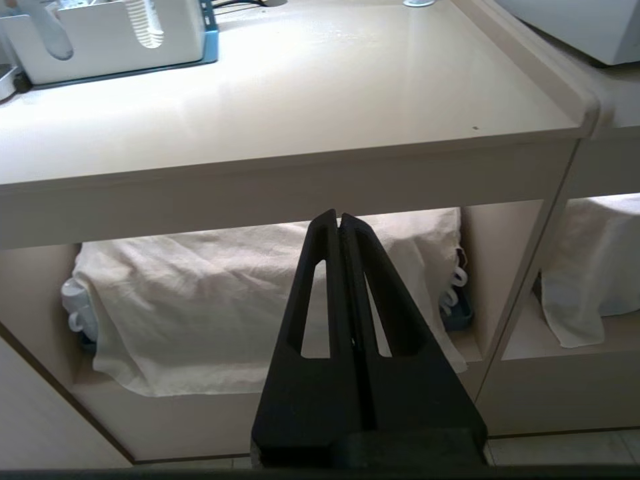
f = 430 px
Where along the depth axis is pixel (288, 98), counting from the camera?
Approx. 57.2 cm
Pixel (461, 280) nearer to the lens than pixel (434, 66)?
Nope
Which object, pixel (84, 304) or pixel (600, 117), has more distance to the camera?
Pixel (84, 304)
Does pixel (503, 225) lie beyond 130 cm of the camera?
Nope
